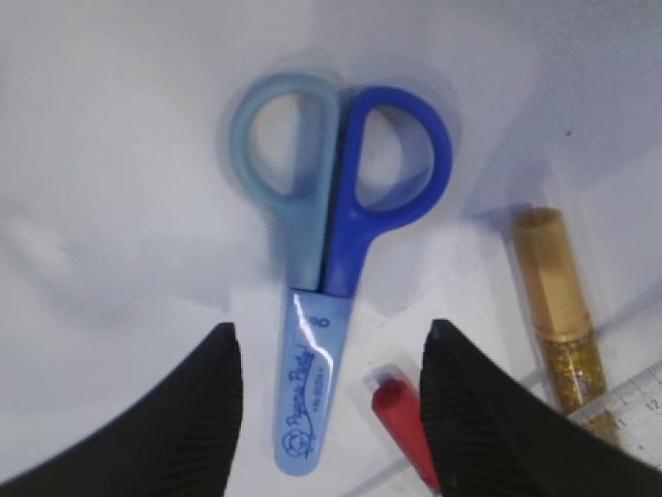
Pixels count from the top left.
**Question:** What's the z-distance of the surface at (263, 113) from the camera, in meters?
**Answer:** Roughly 0.122 m.

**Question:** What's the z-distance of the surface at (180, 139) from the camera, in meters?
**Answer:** Roughly 0.126 m.

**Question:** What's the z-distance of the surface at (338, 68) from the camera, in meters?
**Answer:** Roughly 0.117 m.

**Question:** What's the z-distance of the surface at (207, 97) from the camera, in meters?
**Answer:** Roughly 0.121 m.

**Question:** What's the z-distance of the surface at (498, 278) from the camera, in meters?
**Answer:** Roughly 0.137 m.

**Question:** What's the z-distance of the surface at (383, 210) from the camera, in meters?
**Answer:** Roughly 0.129 m.

